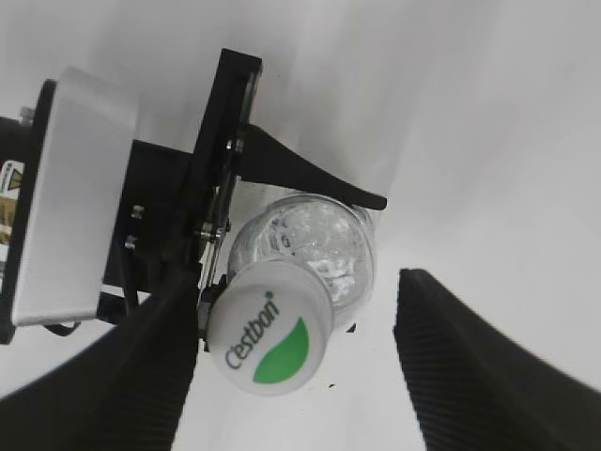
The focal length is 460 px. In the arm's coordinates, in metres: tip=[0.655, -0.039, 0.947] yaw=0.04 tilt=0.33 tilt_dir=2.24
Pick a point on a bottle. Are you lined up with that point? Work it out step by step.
Bottle: pixel (305, 301)
Going straight down, the gripper lands at: (298, 304)
Offset right in the picture ≈ 0.003 m
Offset up in the picture ≈ 0.006 m
Picture right, in the arm's axes = (cos(yaw), sin(yaw)) = (cos(0.04), sin(0.04)) = (0.999, 0.040)
Picture up, in the arm's axes = (-sin(yaw), cos(yaw)) = (-0.040, 0.999)
Move = offset right × picture right + offset up × picture up = 0.003 × (0.999, 0.040) + 0.006 × (-0.040, 0.999) = (0.003, 0.006) m
Goal = tip + move = (0.655, -0.039) + (0.003, 0.006) = (0.658, -0.033) m
Distance to move = √(0.003² + 0.006²) = 0.007 m
Lined up (within 0.02 m)? 0.007 < 0.02, so yes
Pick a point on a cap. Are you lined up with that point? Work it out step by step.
Cap: pixel (272, 318)
Going straight down, the gripper lands at: (298, 304)
Offset right in the picture ≈ -0.004 m
Offset up in the picture ≈ 0.002 m
Picture right, in the arm's axes = (cos(yaw), sin(yaw)) = (cos(0.04), sin(0.04)) = (0.999, 0.040)
Picture up, in the arm's axes = (-sin(yaw), cos(yaw)) = (-0.040, 0.999)
Move = offset right × picture right + offset up × picture up = -0.004 × (0.999, 0.040) + 0.002 × (-0.040, 0.999) = (-0.004, 0.002) m
Goal = tip + move = (0.655, -0.039) + (-0.004, 0.002) = (0.651, -0.037) m
Distance to move = √((-0.004)² + 0.002²) = 0.004 m
Lined up (within 0.02 m)? 0.004 < 0.02, so yes
